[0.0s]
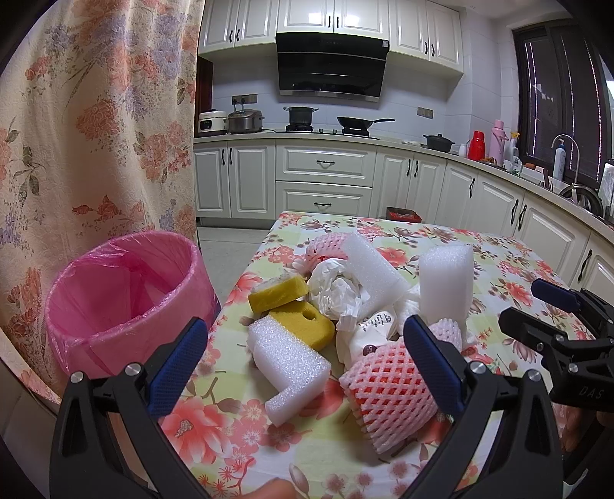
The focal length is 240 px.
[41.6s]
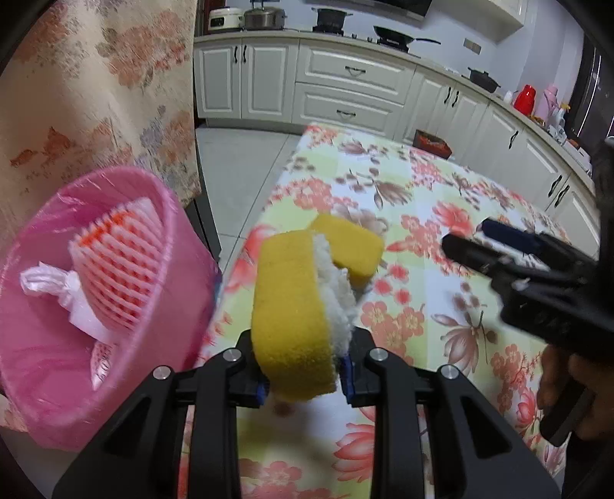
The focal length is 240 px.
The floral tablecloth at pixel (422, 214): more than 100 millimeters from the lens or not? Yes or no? Yes
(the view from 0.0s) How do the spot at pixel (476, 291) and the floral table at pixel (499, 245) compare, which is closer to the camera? The spot at pixel (476, 291)
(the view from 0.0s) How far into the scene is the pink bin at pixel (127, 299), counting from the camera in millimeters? 329 millimeters
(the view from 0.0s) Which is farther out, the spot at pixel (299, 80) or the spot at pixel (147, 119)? The spot at pixel (299, 80)
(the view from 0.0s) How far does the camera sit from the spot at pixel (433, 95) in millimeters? 1675 millimeters
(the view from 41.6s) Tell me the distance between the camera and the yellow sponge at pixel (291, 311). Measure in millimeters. 70 millimeters
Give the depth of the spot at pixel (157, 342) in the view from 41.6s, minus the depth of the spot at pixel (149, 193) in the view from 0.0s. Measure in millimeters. -320 millimeters
